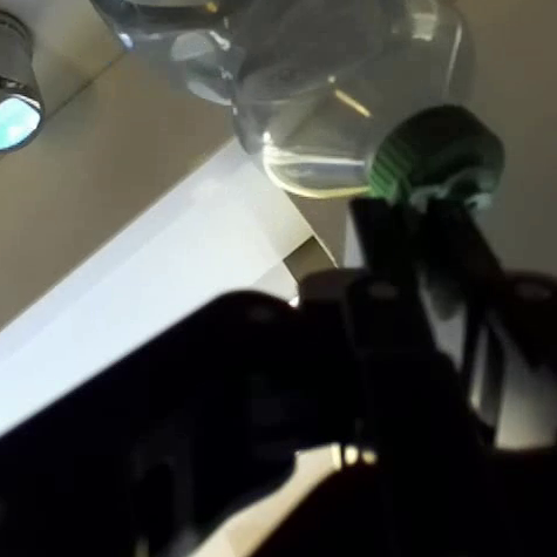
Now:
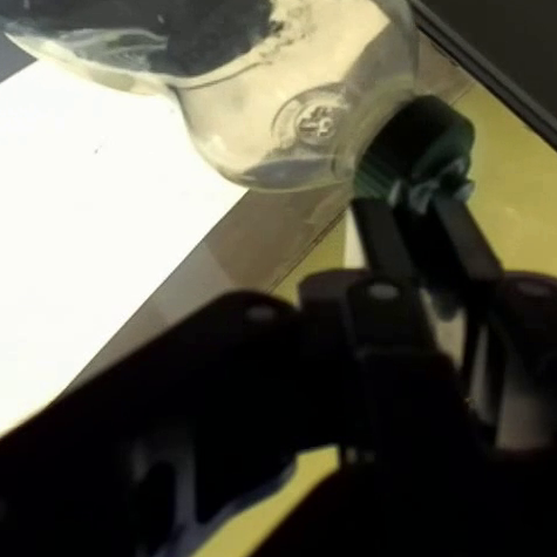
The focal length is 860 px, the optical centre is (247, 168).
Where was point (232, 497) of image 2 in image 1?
on the gripper
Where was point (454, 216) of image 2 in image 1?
on the gripper
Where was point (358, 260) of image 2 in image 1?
on the gripper
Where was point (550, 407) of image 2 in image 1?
on the gripper
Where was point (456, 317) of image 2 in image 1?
on the gripper
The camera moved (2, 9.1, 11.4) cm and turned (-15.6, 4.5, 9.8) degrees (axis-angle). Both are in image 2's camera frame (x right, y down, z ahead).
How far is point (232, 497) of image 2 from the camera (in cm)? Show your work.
In image 1: it moves with the camera, so can't triangulate
Estimated depth ≈ 11.7 cm
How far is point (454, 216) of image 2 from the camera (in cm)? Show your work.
In image 1: it moves with the camera, so can't triangulate
Estimated depth ≈ 15.8 cm
